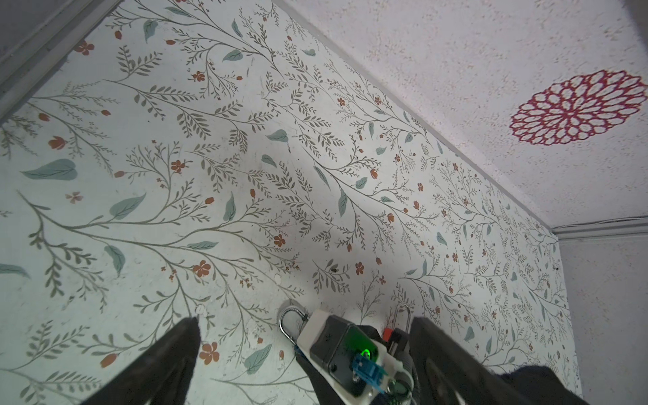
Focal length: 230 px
> What distance is the shackle at pixel (284, 317) from the robot's fingertips, in cm?
19
